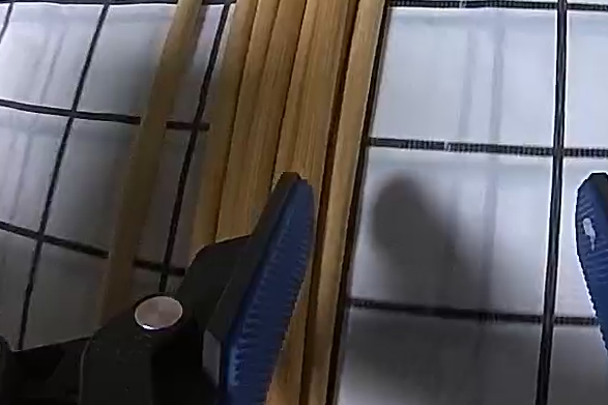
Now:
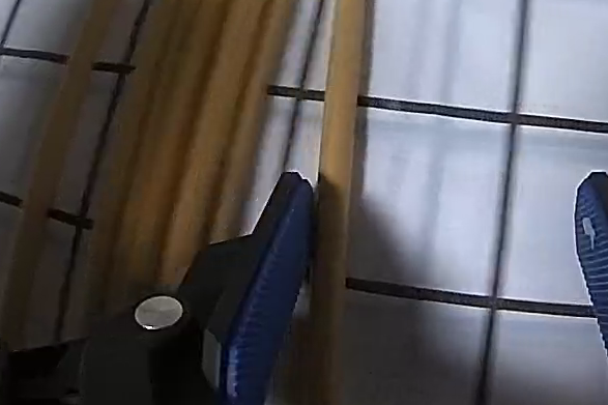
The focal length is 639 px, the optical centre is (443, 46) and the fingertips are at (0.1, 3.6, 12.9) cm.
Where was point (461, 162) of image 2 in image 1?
[513, 194]
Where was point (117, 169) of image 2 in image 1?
[200, 221]
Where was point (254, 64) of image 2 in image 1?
[321, 116]
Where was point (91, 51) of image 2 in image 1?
[163, 111]
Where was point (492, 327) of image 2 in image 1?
[548, 341]
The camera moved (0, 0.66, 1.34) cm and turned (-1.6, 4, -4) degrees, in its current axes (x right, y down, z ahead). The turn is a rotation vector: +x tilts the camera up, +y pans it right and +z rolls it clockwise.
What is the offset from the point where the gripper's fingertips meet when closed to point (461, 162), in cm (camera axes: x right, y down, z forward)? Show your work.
In image 1: (513, 194)
Lens distortion: too large to triangulate
Depth by eye ≈ 13.0 cm
Right of the camera = (x - centre x) × depth / focal length = (461 - 443) × 13.0 / 639 = 0.4 cm
Down from the camera = (y - centre y) × depth / focal length = (162 - 46) × 13.0 / 639 = 2.4 cm
Offset = (right, down, depth) - fingertips = (0.4, 2.4, 13.0) - (0.1, 3.6, 12.9) = (0.3, -1.2, 0.1) cm
Between the fingers? maybe
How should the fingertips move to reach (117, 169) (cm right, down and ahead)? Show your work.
In image 1: (200, 221)
Lens distortion: too large to triangulate
Depth by eye ≈ 13.0 cm
Right of the camera ≈ -7.4 cm
Down from the camera ≈ 2.8 cm
Offset = (right, down, depth) - fingertips = (-7.4, 2.8, 13.0) - (0.1, 3.6, 12.9) = (-7.5, -0.8, 0.1) cm
Between the fingers? no
